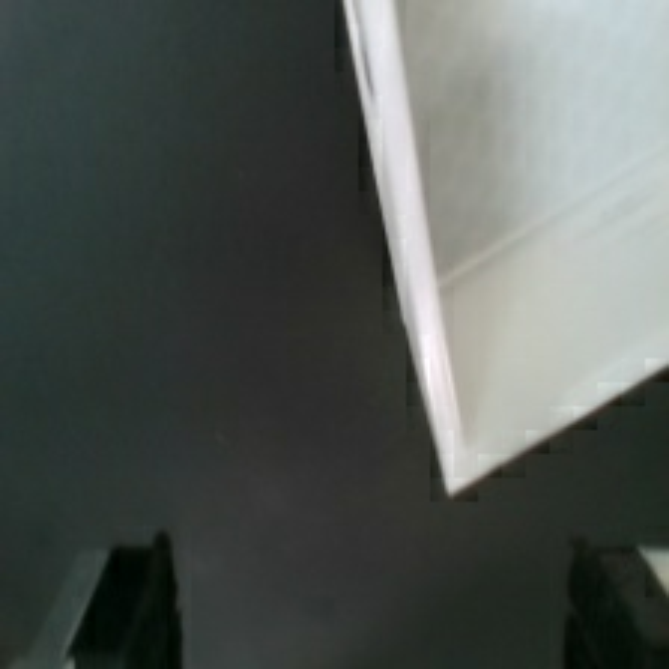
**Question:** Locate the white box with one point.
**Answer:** <524, 240>

